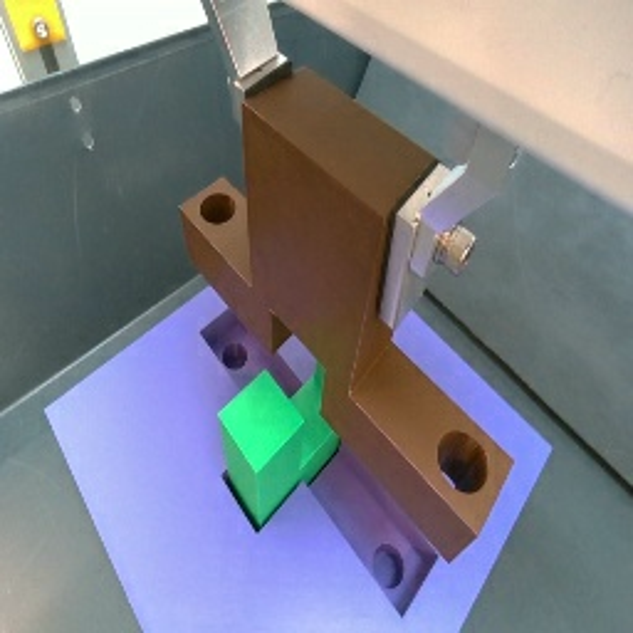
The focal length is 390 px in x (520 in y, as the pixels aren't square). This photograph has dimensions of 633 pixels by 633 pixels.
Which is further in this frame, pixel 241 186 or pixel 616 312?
pixel 241 186

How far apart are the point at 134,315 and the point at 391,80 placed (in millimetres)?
310

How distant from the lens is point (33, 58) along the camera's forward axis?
279 mm

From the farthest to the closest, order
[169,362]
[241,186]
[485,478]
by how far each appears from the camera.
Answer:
[241,186]
[169,362]
[485,478]

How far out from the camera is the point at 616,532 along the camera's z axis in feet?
0.926

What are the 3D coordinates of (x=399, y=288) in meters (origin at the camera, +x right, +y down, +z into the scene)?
(0.027, -0.006, 0.117)

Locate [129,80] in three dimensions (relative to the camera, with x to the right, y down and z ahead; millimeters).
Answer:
(-132, -130, 280)

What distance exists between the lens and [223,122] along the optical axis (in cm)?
34.1

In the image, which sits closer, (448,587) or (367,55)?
(448,587)

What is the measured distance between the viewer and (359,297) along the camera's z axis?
124 millimetres

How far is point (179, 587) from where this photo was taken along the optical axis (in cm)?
19.5

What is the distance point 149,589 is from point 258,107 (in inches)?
7.11

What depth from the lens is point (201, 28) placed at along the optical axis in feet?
0.988

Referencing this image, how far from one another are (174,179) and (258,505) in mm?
224

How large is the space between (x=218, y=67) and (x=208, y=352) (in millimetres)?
183

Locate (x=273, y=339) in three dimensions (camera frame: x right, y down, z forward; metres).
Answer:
(-0.018, 0.009, 0.190)

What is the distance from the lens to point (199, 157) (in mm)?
335

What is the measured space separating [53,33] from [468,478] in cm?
34.7

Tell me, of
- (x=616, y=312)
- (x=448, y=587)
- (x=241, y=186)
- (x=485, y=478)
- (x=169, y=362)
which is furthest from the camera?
(x=241, y=186)

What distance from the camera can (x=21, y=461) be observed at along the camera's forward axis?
0.271 m

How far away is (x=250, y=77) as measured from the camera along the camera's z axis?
12.9 cm

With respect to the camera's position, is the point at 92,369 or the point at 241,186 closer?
the point at 92,369

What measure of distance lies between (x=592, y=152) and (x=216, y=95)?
318 millimetres
